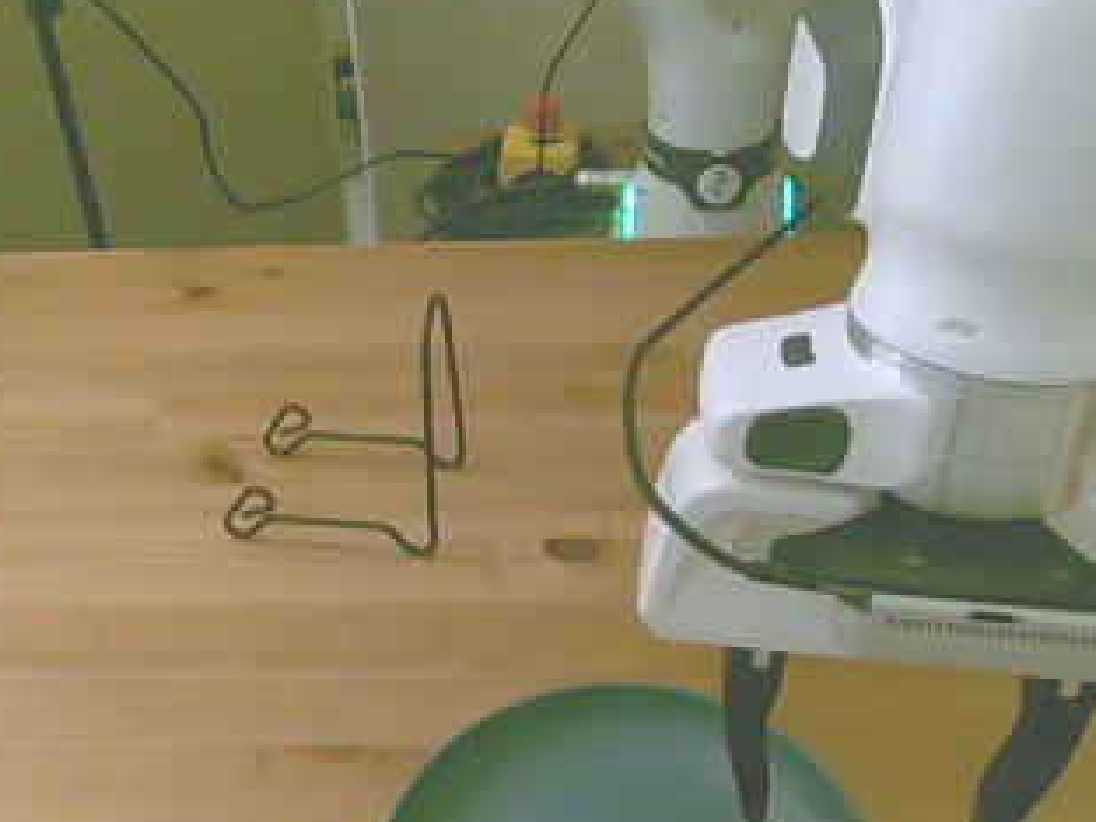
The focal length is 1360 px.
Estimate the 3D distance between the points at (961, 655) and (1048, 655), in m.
0.029
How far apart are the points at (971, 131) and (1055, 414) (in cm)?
8.9
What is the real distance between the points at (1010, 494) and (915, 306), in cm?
6.4
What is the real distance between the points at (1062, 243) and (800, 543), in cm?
13.7
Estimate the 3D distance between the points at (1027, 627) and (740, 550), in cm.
10.0
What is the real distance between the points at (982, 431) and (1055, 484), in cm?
3.2
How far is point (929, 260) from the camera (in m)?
0.394
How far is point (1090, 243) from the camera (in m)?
0.372
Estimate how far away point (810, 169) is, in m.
0.449
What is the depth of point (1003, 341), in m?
0.389
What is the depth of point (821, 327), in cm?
45.7
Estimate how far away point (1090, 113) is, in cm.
35.7
